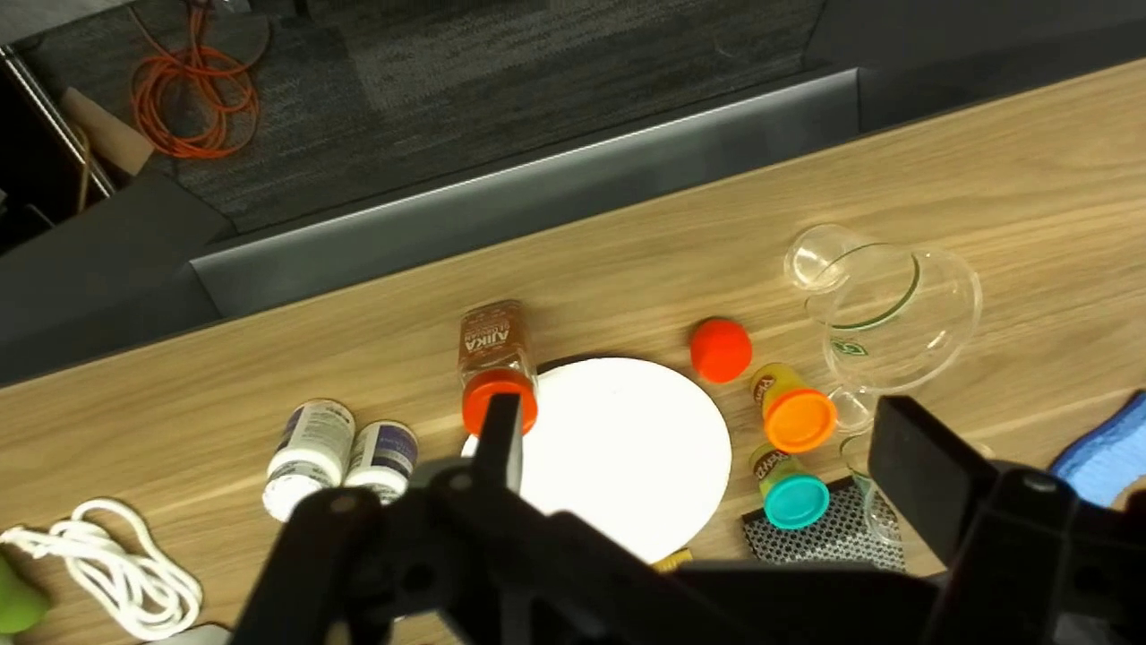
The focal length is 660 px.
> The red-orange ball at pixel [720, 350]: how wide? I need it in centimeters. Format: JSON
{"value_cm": 4.3}
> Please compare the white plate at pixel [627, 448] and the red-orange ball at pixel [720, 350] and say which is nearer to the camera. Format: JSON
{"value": "red-orange ball"}
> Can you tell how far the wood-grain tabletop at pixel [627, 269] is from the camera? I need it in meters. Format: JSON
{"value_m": 0.463}
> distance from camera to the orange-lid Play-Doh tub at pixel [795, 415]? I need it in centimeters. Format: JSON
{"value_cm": 47.4}
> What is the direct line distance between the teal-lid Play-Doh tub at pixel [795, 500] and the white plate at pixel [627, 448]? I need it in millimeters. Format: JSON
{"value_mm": 136}
